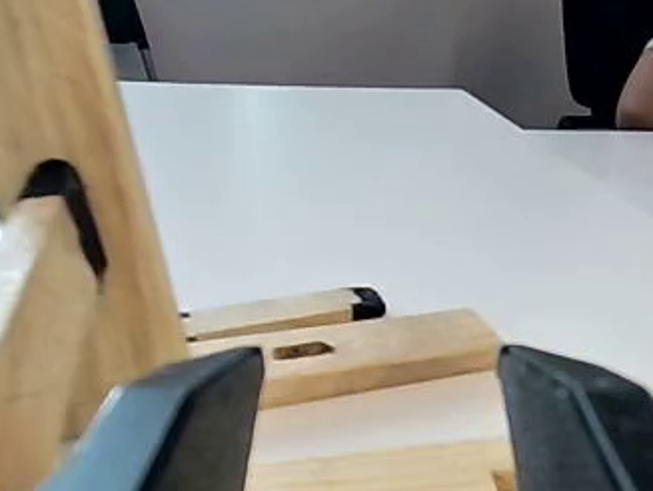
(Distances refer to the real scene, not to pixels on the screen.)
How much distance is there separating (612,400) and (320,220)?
0.42m

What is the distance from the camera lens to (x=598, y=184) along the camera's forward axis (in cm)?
60.7

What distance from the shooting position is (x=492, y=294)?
396mm

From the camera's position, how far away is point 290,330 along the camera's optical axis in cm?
30.6

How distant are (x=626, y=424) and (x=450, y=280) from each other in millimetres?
349

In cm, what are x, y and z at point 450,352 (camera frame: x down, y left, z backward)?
(5.5, -6.4, -30.4)

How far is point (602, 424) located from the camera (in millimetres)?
64

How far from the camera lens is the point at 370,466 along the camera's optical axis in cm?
22.4

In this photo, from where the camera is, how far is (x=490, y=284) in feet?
1.34

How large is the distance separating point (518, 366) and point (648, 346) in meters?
0.31

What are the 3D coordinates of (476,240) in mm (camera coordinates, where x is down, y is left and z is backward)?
(-4, -116, -470)

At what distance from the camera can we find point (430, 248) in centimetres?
45.0

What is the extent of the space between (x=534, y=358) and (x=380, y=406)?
209mm

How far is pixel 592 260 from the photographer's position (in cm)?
45.2

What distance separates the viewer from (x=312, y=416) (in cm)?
27.7

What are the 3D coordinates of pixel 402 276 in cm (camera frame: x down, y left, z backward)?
(2.1, -5.2, -40.9)
